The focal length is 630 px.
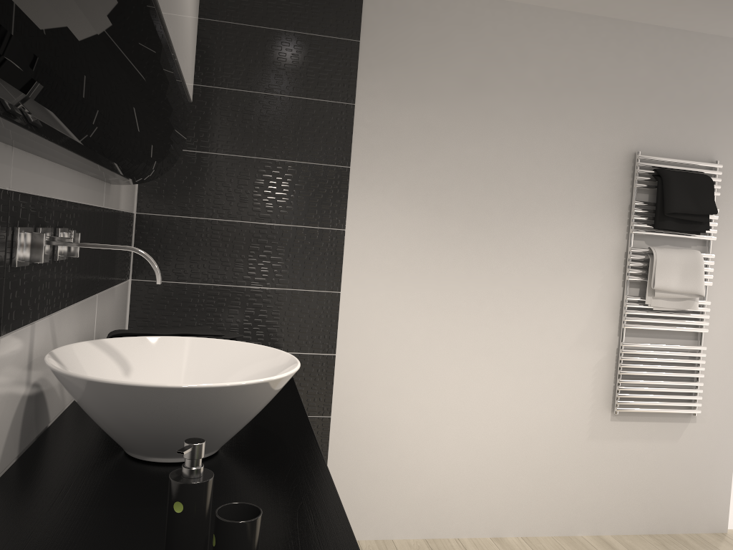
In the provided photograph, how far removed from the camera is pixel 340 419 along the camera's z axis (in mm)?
2859

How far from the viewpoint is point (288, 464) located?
4.68 feet

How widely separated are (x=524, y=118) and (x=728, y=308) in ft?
4.80

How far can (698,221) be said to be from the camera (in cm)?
308

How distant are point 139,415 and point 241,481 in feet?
0.82

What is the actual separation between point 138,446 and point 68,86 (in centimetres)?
79

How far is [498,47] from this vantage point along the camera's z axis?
2.95 metres

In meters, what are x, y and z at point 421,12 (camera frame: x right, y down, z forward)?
(0.25, -1.09, 2.87)

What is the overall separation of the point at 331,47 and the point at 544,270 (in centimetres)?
143

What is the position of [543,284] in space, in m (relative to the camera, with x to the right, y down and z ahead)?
(0.85, 0.15, 3.04)

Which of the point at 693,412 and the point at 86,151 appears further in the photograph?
the point at 693,412

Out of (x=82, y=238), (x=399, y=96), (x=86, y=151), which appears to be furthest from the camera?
(x=399, y=96)

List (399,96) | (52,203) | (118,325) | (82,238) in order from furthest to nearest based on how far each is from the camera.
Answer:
1. (399,96)
2. (118,325)
3. (82,238)
4. (52,203)

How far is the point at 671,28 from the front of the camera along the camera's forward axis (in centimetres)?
313

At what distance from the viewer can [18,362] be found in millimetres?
1312

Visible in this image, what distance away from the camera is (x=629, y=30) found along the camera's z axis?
308cm

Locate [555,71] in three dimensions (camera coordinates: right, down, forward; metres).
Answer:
(0.90, -0.86, 3.01)

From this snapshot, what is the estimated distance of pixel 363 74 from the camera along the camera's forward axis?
2826mm

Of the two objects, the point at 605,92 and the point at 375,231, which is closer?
the point at 375,231

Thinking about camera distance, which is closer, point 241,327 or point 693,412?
point 241,327

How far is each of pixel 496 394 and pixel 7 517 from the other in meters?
2.30

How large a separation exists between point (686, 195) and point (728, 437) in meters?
1.29

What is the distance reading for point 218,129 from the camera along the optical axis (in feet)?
8.87
